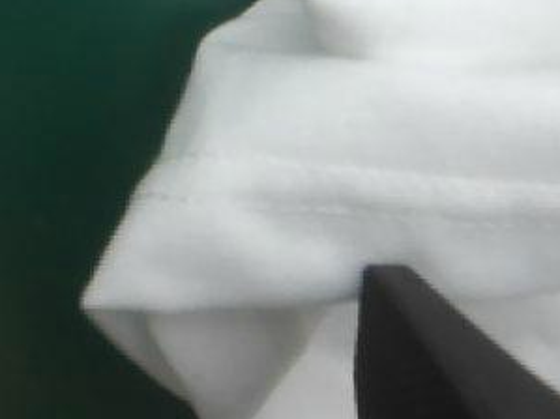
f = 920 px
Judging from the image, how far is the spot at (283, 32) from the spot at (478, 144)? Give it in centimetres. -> ~3.3 centimetres
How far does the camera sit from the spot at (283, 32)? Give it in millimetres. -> ~134 millimetres
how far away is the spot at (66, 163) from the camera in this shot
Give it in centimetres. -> ~15.6 centimetres
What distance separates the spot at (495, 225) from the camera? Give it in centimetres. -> ~12.3 centimetres
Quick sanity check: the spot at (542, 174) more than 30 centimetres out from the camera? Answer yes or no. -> No
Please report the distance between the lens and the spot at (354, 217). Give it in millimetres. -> ~121 millimetres
